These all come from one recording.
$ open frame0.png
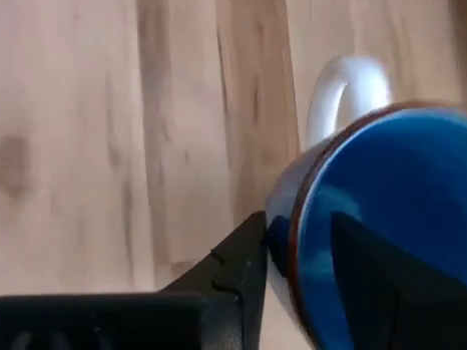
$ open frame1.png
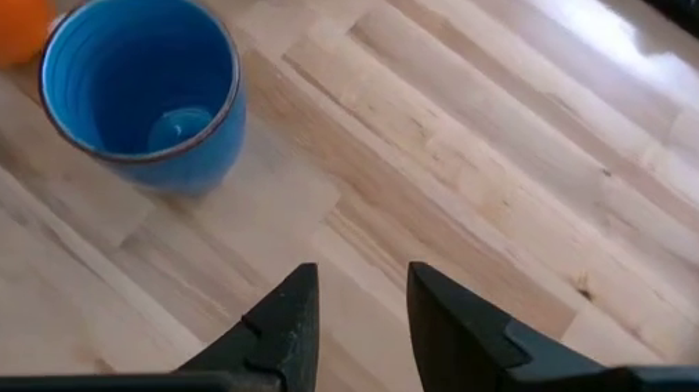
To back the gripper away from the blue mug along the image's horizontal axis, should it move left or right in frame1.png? right
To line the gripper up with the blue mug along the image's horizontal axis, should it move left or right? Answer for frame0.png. right
